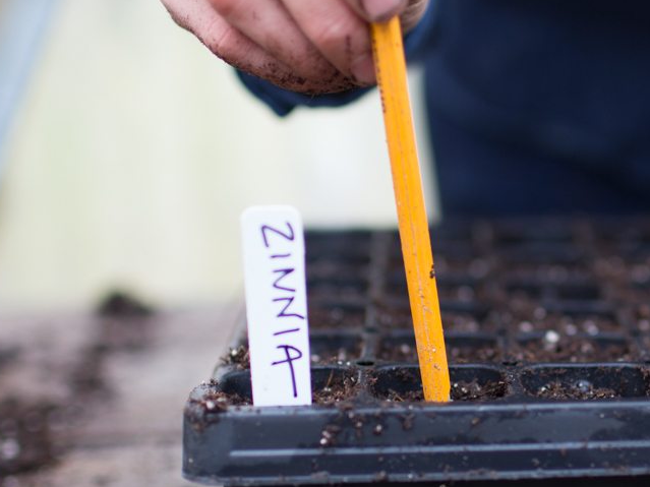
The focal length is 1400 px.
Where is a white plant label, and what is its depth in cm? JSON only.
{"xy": [277, 305], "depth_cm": 34.0}
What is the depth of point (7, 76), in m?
0.586
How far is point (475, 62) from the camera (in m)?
0.601
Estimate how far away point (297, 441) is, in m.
0.327
